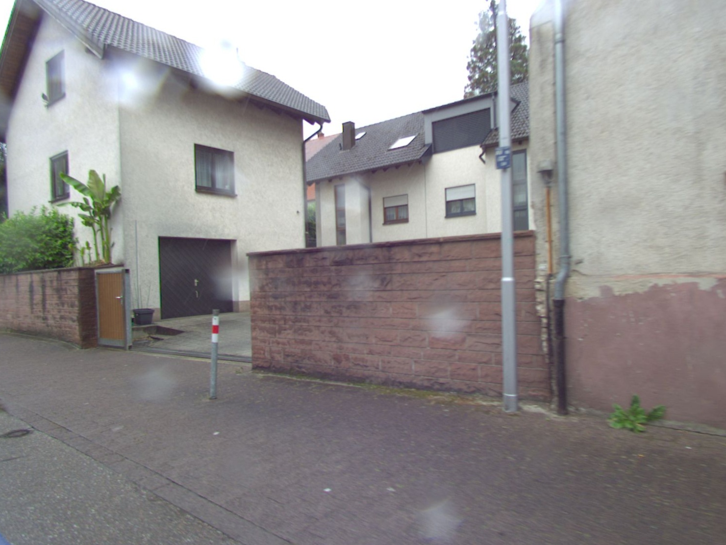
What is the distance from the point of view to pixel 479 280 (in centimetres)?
514

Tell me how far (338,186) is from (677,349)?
21516 mm

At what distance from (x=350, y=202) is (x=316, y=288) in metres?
18.0

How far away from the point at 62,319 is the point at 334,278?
25.5 feet

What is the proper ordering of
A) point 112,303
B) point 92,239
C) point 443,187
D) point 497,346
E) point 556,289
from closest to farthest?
point 556,289
point 497,346
point 112,303
point 92,239
point 443,187

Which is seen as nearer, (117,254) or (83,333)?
(83,333)

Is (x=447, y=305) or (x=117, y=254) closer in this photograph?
(x=447, y=305)

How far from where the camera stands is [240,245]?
14.5 meters

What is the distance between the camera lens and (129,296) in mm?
9956

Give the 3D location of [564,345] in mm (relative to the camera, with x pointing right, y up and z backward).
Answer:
(1835, -643, -4464)

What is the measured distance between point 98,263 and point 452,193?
14.5m

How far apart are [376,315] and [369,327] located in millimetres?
187

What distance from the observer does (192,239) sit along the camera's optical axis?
1332 cm

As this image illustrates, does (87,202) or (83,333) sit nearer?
(83,333)

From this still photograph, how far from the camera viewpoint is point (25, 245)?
1262 cm

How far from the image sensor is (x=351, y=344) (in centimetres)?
609

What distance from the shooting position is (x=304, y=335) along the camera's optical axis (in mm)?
6567

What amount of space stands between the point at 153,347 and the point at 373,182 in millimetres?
15816

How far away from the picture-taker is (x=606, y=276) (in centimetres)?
437

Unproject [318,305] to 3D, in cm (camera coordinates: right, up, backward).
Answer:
(-57, -42, -644)

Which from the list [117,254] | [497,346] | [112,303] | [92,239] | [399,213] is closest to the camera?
[497,346]

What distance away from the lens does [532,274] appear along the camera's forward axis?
4.85 m

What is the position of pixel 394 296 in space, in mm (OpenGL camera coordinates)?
(374, -274, -5760)
